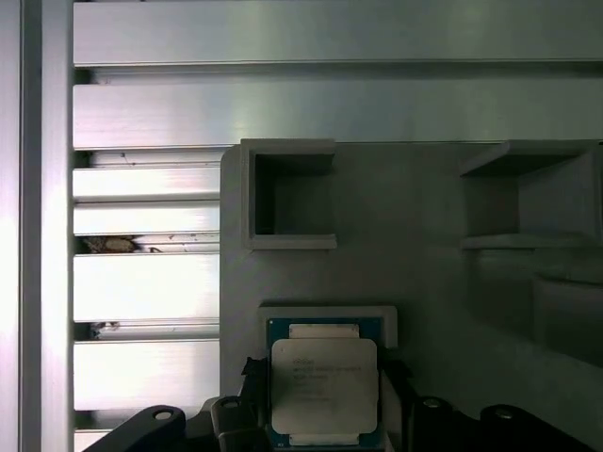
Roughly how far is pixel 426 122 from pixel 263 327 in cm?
11.9

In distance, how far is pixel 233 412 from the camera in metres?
0.100

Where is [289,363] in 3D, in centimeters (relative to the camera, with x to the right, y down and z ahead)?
(-0.5, 5.2, 14.5)

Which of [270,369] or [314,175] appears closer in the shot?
[270,369]

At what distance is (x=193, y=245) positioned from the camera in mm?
173

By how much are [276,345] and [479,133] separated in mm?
133

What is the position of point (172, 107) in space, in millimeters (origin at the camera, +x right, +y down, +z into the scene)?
(-60, -57, 173)

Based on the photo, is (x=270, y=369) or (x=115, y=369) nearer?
(x=270, y=369)

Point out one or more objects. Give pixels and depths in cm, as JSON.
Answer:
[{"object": "ribbed metal counter", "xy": [142, 283], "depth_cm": 17.0}, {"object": "cpu", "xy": [325, 376], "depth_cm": 14.5}, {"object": "grey fixture plate", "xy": [415, 273], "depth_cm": 16.6}]

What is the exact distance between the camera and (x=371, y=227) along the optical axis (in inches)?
6.57

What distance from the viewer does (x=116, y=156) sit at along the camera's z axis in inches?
6.85

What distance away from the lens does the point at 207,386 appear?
169mm

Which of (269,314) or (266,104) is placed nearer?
(269,314)

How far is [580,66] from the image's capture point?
179 mm

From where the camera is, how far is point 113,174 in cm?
17.2

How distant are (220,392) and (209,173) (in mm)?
98

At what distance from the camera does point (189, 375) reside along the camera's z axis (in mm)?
169

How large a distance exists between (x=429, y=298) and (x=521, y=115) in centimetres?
9.8
